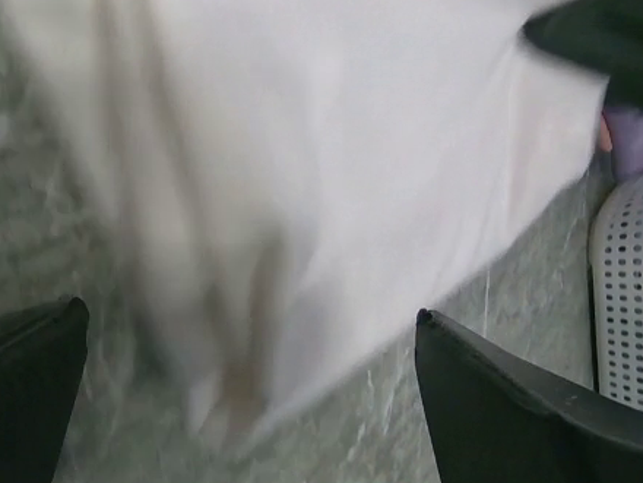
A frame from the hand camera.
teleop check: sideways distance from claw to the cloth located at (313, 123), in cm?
2.1 right
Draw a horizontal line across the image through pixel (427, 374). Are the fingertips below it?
no
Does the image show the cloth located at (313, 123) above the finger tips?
yes
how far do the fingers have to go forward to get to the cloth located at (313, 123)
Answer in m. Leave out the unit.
0.095
